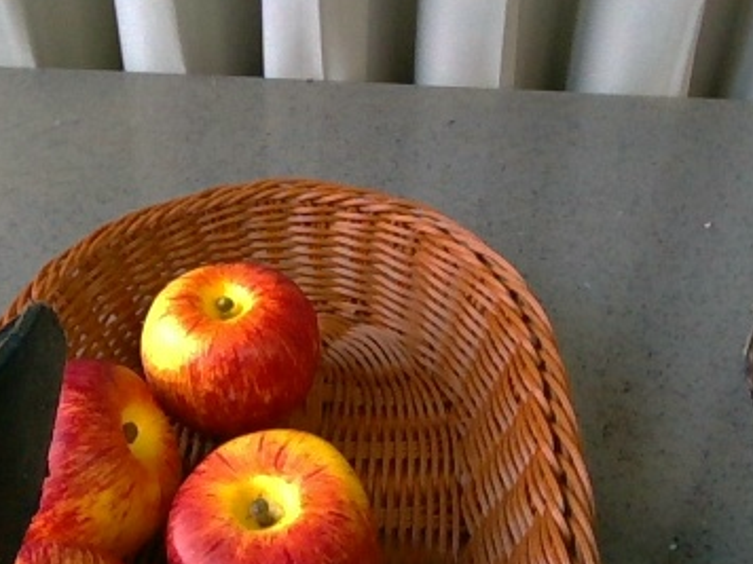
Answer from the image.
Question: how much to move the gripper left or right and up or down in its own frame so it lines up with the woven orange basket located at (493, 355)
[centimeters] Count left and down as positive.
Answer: [-6.6, 18.4]

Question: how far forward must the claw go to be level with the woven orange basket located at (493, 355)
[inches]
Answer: 7.5

